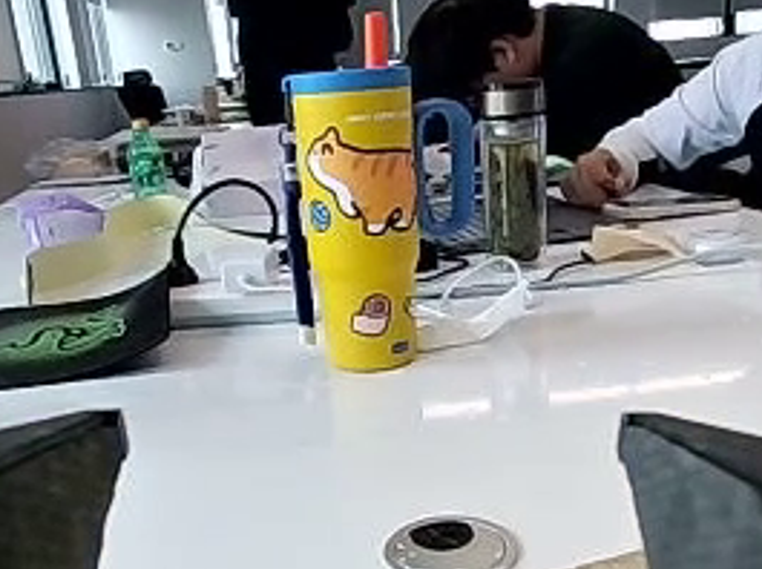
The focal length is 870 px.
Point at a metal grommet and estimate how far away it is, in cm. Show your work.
Pixel: (461, 553)
Edges: (383, 553), (519, 553)
Apparent size = 519 - 383 = 136 px
Actual size ≈ 5.8 cm
Depth = focal length · actual size / apparent size = 870 · 5.8 / 136 = 37.1 cm
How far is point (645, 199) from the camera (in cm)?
117.5
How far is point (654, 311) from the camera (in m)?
0.71
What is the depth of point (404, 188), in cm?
59.8
